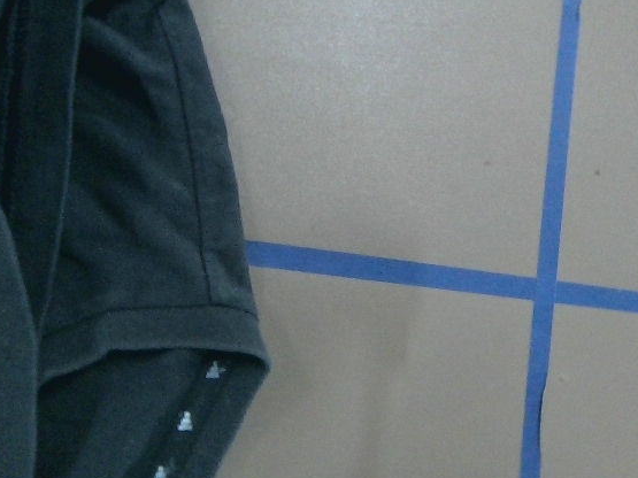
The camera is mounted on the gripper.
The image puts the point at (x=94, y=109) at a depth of 19 centimeters.
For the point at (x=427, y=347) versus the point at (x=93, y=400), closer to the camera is the point at (x=93, y=400).
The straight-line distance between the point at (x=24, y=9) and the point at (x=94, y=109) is 4 centimeters.
